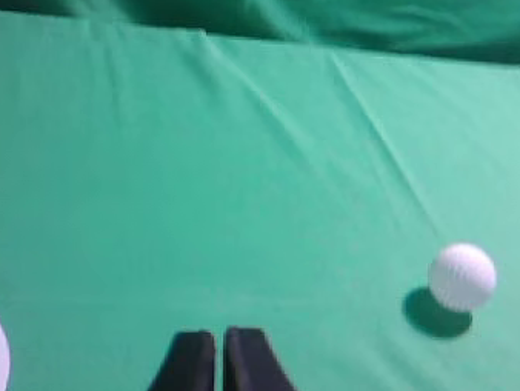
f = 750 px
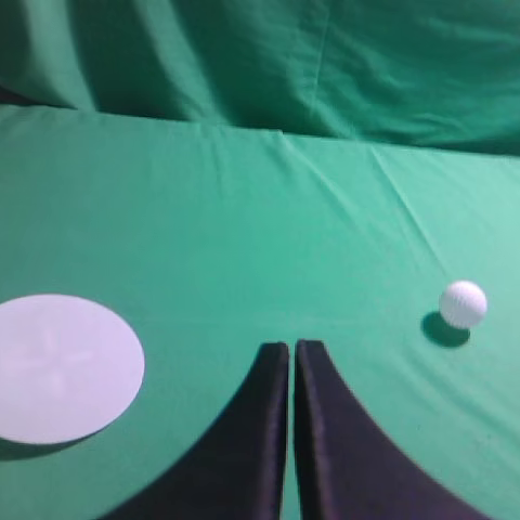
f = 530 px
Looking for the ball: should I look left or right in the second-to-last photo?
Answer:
Right
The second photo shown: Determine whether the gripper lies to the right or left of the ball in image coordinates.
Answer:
Left
